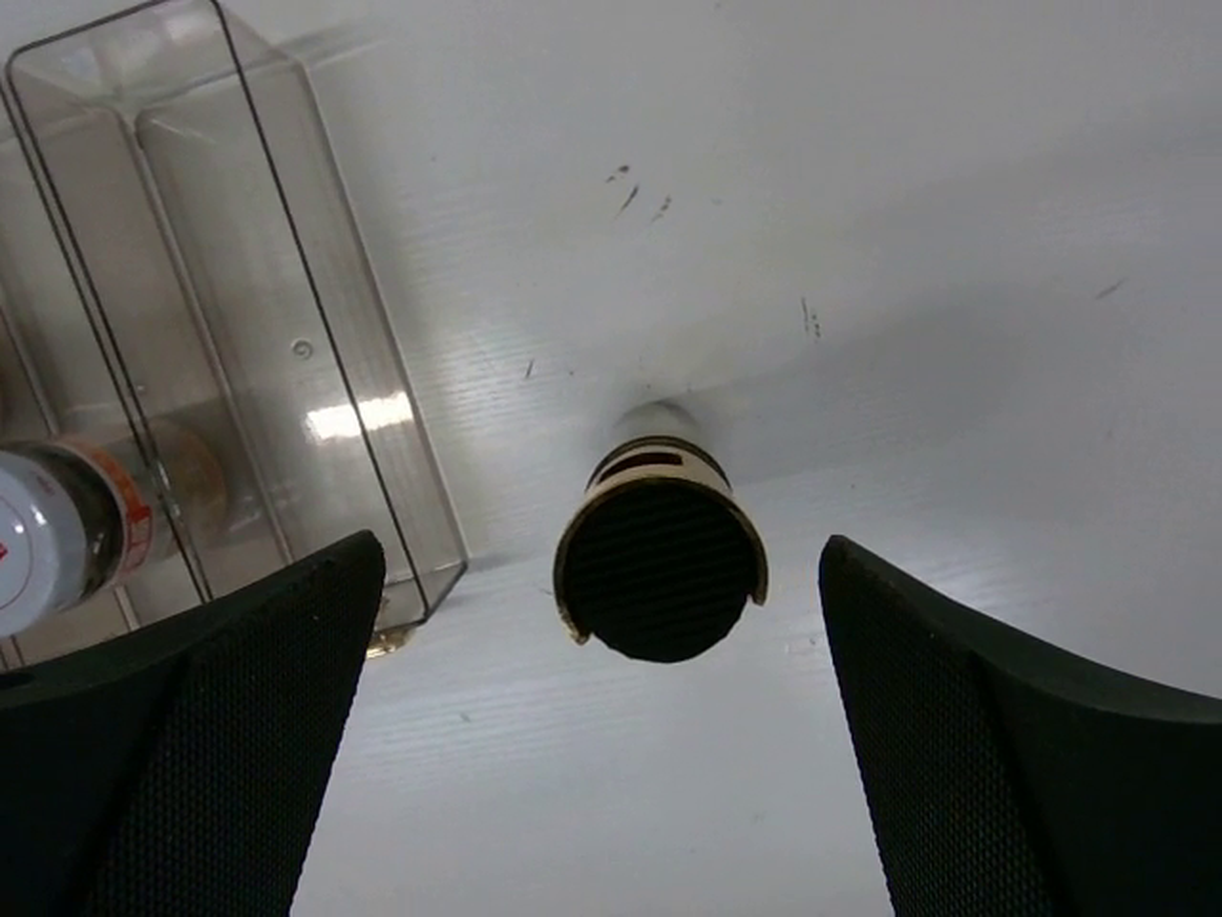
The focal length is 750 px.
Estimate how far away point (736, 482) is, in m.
0.32
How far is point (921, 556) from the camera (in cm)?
32.0
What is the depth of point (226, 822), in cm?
9.3
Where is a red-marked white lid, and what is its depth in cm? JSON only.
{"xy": [44, 539], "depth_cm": 23.1}
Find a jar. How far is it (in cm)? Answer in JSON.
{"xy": [83, 520], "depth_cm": 24.2}
